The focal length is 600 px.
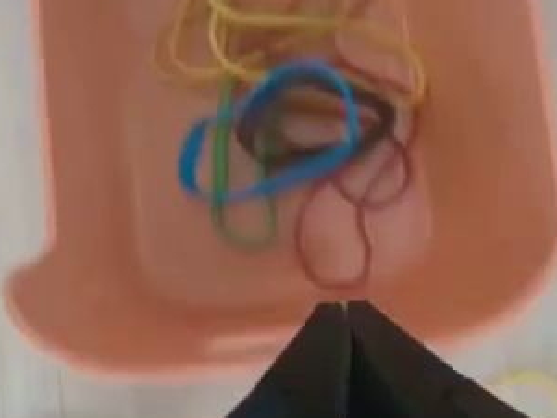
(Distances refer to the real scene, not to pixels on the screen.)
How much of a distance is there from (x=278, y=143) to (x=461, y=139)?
66 millimetres

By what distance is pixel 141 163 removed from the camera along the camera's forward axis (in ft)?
0.756

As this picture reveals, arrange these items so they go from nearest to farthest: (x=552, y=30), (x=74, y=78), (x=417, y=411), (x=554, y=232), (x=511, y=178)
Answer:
(x=417, y=411) → (x=554, y=232) → (x=511, y=178) → (x=74, y=78) → (x=552, y=30)

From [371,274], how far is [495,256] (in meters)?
0.062

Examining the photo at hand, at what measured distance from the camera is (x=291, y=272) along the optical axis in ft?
0.732

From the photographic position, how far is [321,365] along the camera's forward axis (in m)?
0.080

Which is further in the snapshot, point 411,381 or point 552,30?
point 552,30

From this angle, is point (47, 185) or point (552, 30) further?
point (552, 30)

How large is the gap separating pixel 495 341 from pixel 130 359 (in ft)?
0.452

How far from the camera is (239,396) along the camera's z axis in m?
0.220

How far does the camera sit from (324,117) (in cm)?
22.9

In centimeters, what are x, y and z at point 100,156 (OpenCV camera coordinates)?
(-6.4, -1.9, 21.8)

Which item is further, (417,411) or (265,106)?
(265,106)

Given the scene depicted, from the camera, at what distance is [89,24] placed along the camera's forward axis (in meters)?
0.228

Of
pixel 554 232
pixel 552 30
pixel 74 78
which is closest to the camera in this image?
pixel 554 232

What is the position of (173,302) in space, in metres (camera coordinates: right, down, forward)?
(-0.039, 0.034, 0.219)

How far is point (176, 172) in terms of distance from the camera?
0.229m

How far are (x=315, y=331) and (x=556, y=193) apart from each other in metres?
0.088

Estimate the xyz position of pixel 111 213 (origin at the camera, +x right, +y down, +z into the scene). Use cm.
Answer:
(-6.1, 0.2, 21.9)

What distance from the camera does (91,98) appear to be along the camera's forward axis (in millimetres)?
220

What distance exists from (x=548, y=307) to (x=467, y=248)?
58mm

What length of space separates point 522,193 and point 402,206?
0.066m

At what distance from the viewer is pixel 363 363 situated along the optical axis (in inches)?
3.23
